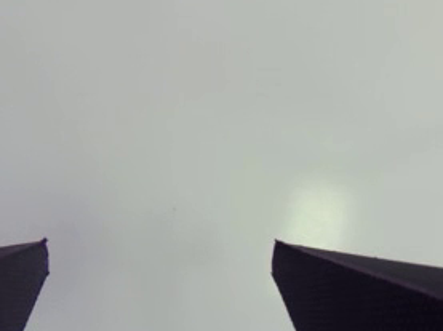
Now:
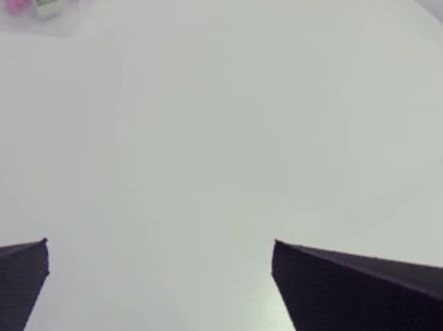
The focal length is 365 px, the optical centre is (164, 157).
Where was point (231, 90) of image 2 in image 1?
[295, 2]
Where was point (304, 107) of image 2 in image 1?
[380, 31]
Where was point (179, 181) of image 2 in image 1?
[235, 115]
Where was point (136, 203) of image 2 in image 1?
[181, 143]
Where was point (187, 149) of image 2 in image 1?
[245, 73]
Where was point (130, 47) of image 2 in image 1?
out of view
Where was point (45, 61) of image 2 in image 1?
out of view
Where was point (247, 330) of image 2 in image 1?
hidden
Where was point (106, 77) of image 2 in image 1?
out of view
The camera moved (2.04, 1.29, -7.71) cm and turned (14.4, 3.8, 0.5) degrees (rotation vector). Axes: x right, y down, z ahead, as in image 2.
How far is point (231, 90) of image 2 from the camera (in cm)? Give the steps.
In image 1: (295, 2)
Lens distortion: too large to triangulate
Depth ≈ 39.6 cm
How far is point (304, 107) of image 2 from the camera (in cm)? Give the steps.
In image 1: (380, 31)
Lens distortion: too large to triangulate
Depth ≈ 39.3 cm
